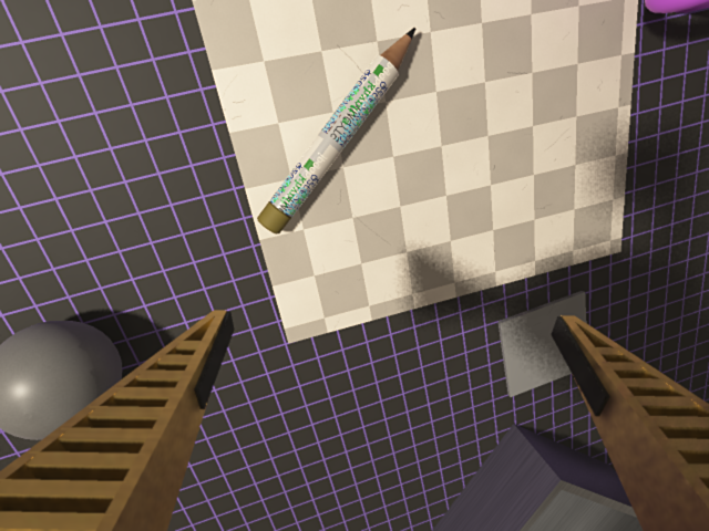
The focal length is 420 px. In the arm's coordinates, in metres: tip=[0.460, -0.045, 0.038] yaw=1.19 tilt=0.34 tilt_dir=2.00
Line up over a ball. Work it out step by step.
Ball: pixel (53, 375)
Spot straight below the gripper: (321, 216)
Offset right in the picture: about -0.127 m
Offset up in the picture: about -0.054 m
Picture right, in the arm's axes = (cos(yaw), sin(yaw)) = (cos(1.19), sin(1.19)) = (0.372, 0.928)
Picture up, in the arm's axes = (-sin(yaw), cos(yaw)) = (-0.928, 0.372)
Move = offset right * picture right + offset up * picture up = -0.127 * (0.372, 0.928) + (-0.054) * (-0.928, 0.372) = (0.003, -0.138) m
Goal = tip + move = (0.460, -0.045) + (0.003, -0.138) = (0.463, -0.183) m
Distance to move = sqrt(0.003^2 + (-0.138)^2) = 0.138 m
Already lined up (within 0.02 m)? 0.138 >= 0.02, so no
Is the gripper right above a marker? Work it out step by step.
Marker: pixel (335, 136)
Spot straight below the gripper: (321, 216)
Offset right in the picture: about 0.006 m
Offset up in the picture: about 0.045 m
Picture right, in the arm's axes = (cos(yaw), sin(yaw)) = (cos(1.19), sin(1.19)) = (0.372, 0.928)
Picture up, in the arm's axes = (-sin(yaw), cos(yaw)) = (-0.928, 0.372)
Move = offset right * picture right + offset up * picture up = 0.006 * (0.372, 0.928) + 0.045 * (-0.928, 0.372) = (-0.040, 0.022) m
Goal = tip + move = (0.460, -0.045) + (-0.040, 0.022) = (0.420, -0.023) m
Distance to move = sqrt((-0.040)^2 + 0.022^2) = 0.046 m
Lined up (within 0.02 m)? 0.046 >= 0.02, so no
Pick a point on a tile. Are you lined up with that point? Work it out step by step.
Tile: pixel (535, 344)
Spot straight below the gripper: (321, 216)
Offset right in the picture: about 0.155 m
Offset up in the picture: about -0.101 m
Picture right, in the arm's axes = (cos(yaw), sin(yaw)) = (cos(1.19), sin(1.19)) = (0.372, 0.928)
Picture up, in the arm's axes = (-sin(yaw), cos(yaw)) = (-0.928, 0.372)
Move = offset right * picture right + offset up * picture up = 0.155 * (0.372, 0.928) + (-0.101) * (-0.928, 0.372) = (0.151, 0.106) m
Goal = tip + move = (0.460, -0.045) + (0.151, 0.106) = (0.611, 0.061) m
Distance to move = sqrt(0.151^2 + 0.106^2) = 0.184 m
Lined up (within 0.02 m)? 0.184 >= 0.02, so no
